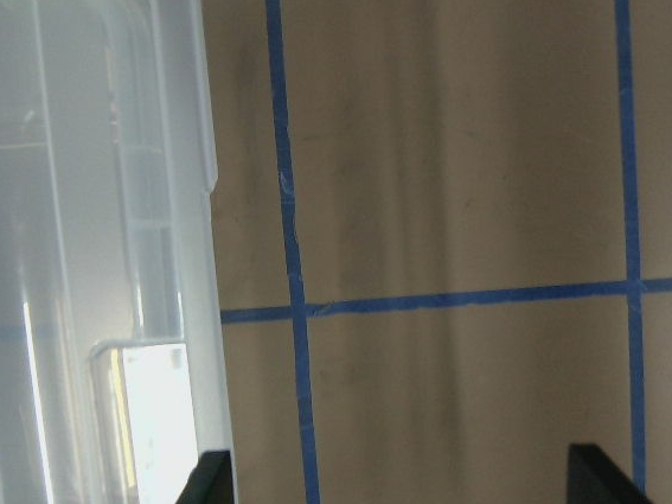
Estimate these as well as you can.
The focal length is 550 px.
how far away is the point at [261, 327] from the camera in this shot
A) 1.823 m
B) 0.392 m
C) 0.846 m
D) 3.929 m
B
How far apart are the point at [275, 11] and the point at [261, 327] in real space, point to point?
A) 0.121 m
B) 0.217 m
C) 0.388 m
B
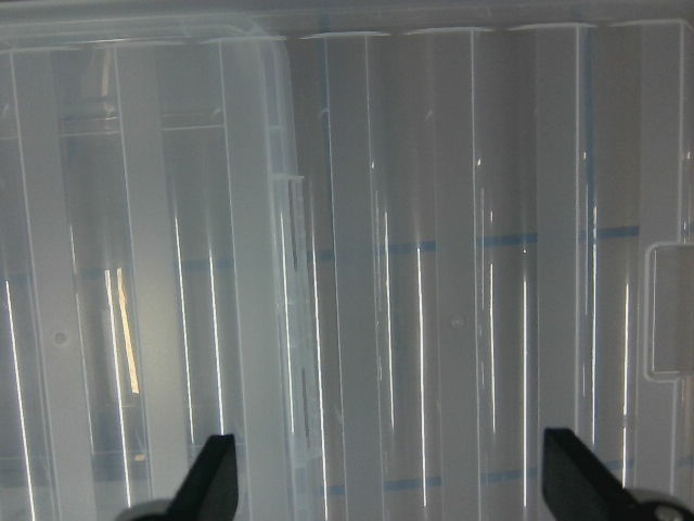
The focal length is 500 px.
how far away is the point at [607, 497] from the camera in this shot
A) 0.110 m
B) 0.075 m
A
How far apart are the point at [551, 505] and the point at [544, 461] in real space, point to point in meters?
0.011 m
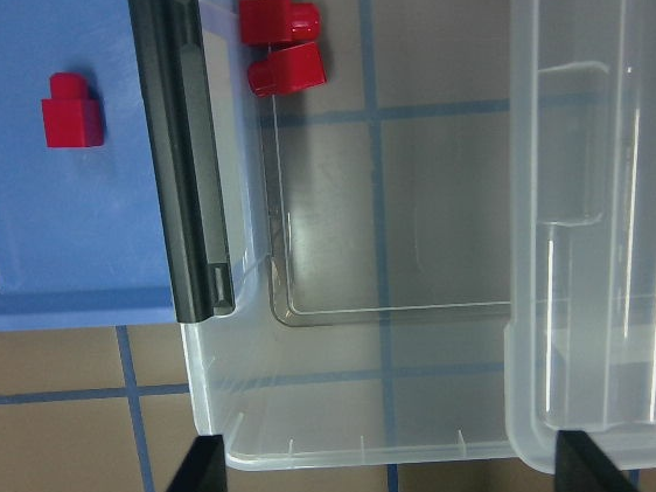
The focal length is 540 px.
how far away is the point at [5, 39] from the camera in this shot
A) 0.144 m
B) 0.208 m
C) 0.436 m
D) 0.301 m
C
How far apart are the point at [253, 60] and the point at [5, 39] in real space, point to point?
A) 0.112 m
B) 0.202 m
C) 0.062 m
B
